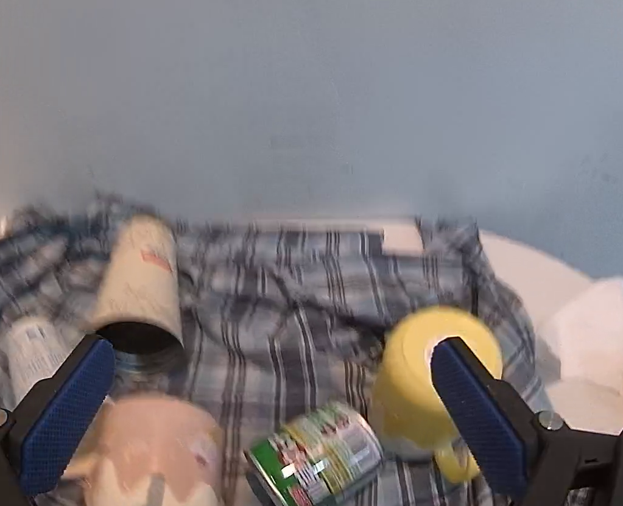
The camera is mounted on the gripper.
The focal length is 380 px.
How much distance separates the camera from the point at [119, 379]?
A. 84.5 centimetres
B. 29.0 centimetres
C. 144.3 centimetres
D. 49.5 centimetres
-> B
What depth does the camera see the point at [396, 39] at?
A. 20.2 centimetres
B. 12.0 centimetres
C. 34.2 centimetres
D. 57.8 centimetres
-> C
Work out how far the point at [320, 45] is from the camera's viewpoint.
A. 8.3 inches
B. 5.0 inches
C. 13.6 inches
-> C
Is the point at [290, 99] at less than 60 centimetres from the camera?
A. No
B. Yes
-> B
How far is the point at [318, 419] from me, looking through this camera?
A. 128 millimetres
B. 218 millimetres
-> B
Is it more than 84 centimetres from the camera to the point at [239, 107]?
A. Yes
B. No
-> B
